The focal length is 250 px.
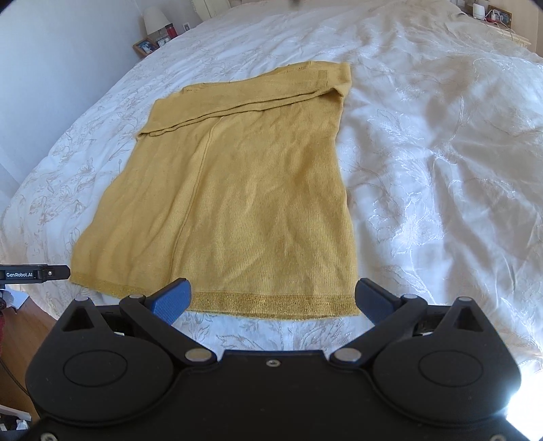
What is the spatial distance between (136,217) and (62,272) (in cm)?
13.1

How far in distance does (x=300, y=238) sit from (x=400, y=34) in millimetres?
701

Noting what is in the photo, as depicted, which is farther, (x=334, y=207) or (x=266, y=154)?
(x=266, y=154)

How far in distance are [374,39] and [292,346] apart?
71.3 cm

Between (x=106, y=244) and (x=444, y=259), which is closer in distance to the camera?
(x=444, y=259)

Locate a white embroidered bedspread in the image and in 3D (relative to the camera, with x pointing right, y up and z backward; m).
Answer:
[441,152], at (0.204, 0.086, -0.252)

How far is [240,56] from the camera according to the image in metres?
0.592

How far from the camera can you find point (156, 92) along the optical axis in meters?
0.602

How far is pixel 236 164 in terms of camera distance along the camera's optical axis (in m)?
0.313

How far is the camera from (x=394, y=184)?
231 mm

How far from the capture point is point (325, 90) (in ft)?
1.173

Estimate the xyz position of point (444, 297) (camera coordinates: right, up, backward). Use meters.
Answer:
(0.142, -0.062, -0.170)

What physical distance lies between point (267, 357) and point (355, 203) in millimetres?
202

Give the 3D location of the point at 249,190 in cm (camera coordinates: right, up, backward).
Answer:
(-2.8, 3.7, -28.3)

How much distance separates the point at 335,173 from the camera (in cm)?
25.6

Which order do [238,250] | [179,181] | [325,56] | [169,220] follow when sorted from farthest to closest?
[325,56] → [179,181] → [169,220] → [238,250]

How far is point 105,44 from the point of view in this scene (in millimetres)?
1185

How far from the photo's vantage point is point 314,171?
26.6cm
